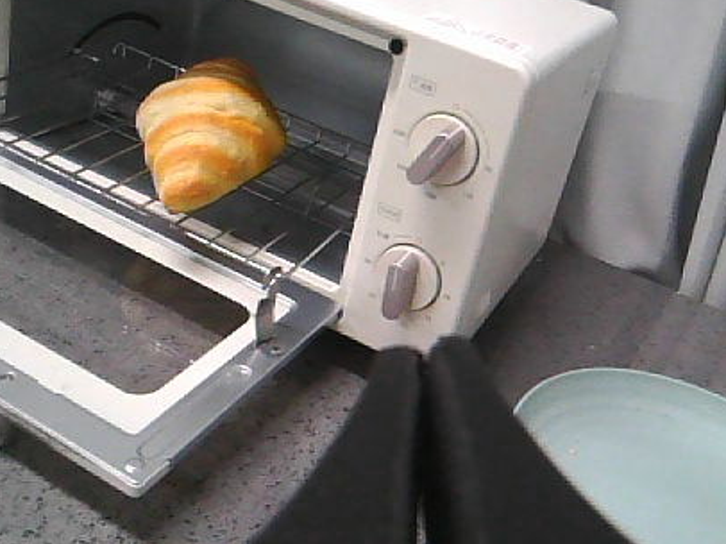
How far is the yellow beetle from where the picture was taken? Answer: I don't see any yellow beetle in this image.
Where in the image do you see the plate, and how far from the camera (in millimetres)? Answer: <709, 493>, 482 millimeters
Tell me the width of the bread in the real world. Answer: About 80 millimeters, judging by the image.
